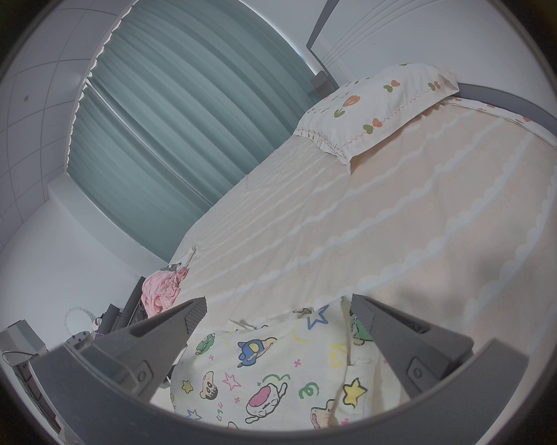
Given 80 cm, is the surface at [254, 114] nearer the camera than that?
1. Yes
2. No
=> 2. No
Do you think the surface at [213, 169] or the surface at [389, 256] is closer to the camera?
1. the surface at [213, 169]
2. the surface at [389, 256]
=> 2. the surface at [389, 256]
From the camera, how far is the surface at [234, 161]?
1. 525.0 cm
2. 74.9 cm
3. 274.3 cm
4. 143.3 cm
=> 4. 143.3 cm
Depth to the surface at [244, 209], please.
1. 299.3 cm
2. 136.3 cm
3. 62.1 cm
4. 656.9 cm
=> 3. 62.1 cm
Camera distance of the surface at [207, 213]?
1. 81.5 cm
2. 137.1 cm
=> 2. 137.1 cm
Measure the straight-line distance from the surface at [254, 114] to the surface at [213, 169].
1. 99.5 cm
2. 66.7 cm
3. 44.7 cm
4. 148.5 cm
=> 2. 66.7 cm
